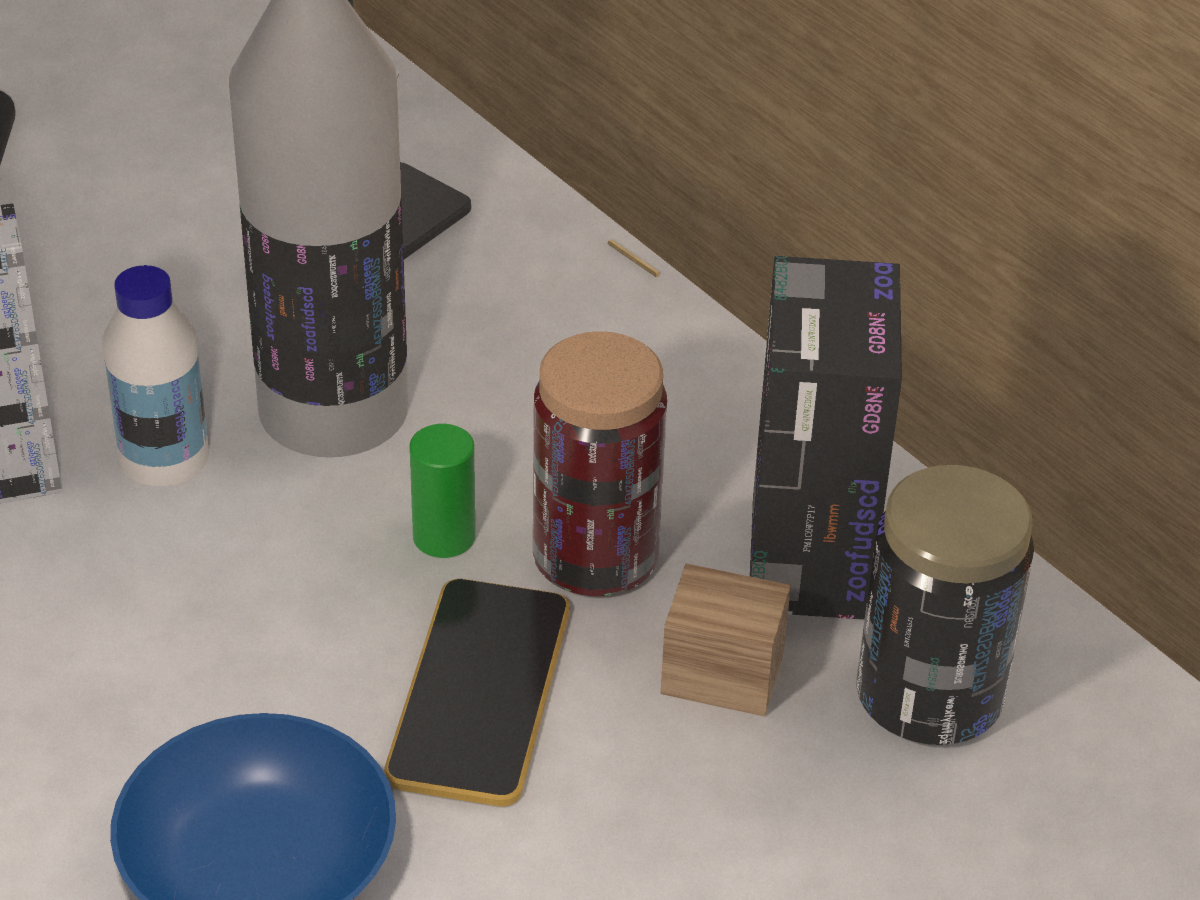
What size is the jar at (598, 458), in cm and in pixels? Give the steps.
Actual size ≈ 14.7 cm
Opposite edges: (595, 595), (602, 331)
Apparent size = sqrt((602 - 595)^2 + (595 - 331)^2) = 264 px
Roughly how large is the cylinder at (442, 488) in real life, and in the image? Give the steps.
Actual size ≈ 7.7 cm
Opposite edges: (441, 424), (445, 557)
Apparent size = sqrt((445 - 441)^2 + (557 - 424)^2) = 133 px
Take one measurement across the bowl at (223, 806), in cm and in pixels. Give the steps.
Actual size ≈ 13.5 cm
Opposite edges: (115, 806), (394, 806)
Apparent size = 394 - 115 = 279 px
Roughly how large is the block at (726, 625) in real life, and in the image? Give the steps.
Actual size ≈ 7.0 cm
Opposite edges: (710, 704), (737, 574)
Apparent size = sqrt((737 - 710)^2 + (704 - 574)^2) = 133 px
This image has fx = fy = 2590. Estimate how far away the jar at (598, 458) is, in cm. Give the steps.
Depth = focal length * actual size / apparent size = 2590 * 14.7 / 264 = 144.2 cm
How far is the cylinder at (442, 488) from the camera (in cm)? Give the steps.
Depth = focal length * actual size / apparent size = 2590 * 7.7 / 133 = 149.9 cm
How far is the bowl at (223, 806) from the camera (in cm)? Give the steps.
Depth = focal length * actual size / apparent size = 2590 * 13.5 / 279 = 125.3 cm
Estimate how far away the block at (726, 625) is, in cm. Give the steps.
Depth = focal length * actual size / apparent size = 2590 * 7.0 / 133 = 136.3 cm
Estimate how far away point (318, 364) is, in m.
1.438
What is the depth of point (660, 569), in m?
1.428
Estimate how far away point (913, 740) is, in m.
1.333
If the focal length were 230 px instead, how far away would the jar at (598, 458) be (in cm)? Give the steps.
Depth = focal length * actual size / apparent size = 230 * 14.7 / 264 = 12.8 cm
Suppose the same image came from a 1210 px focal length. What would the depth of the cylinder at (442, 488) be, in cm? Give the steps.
Depth = focal length * actual size / apparent size = 1210 * 7.7 / 133 = 70.1 cm
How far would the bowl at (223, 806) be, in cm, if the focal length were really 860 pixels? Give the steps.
Depth = focal length * actual size / apparent size = 860 * 13.5 / 279 = 41.6 cm
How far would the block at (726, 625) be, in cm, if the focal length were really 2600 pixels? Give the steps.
Depth = focal length * actual size / apparent size = 2600 * 7.0 / 133 = 136.8 cm
